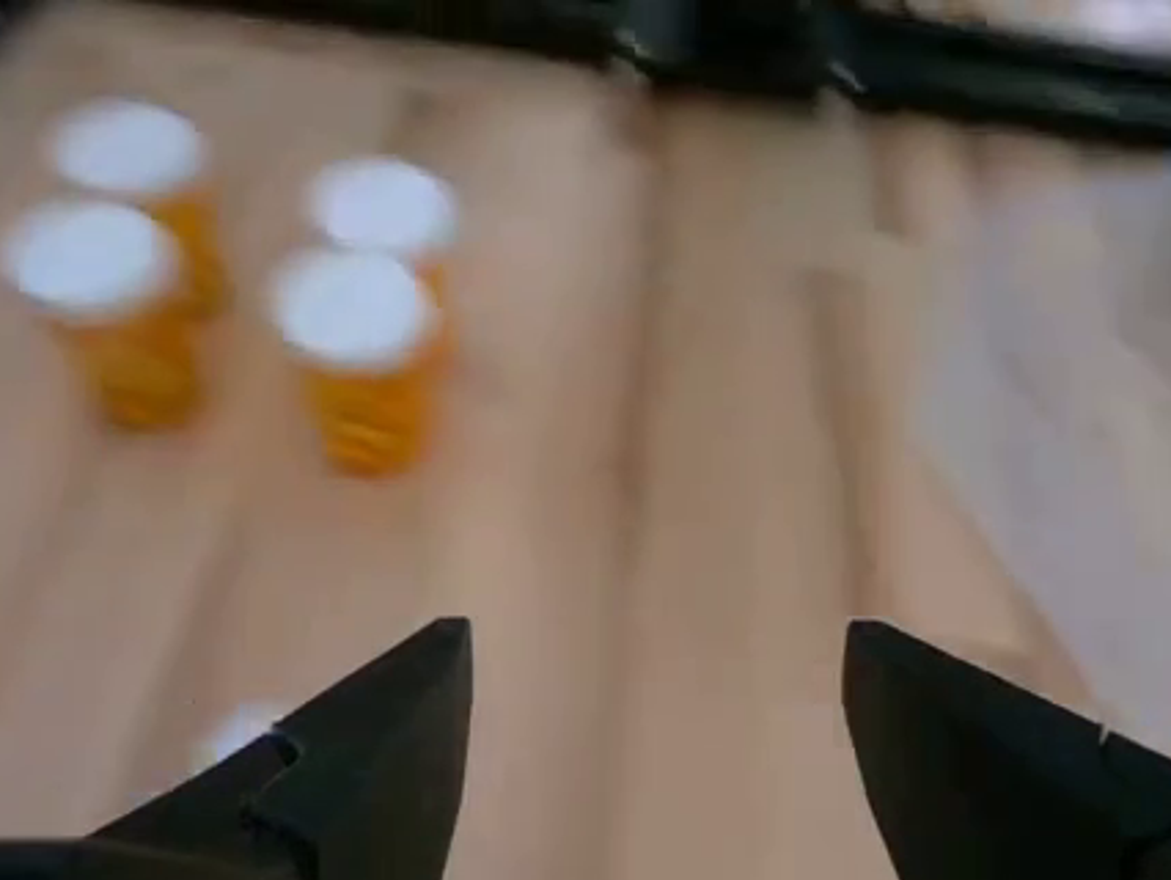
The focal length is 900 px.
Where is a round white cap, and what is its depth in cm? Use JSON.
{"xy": [380, 202], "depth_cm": 29.3}
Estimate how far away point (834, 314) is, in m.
0.380
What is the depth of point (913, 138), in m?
0.458
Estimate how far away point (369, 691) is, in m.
0.083
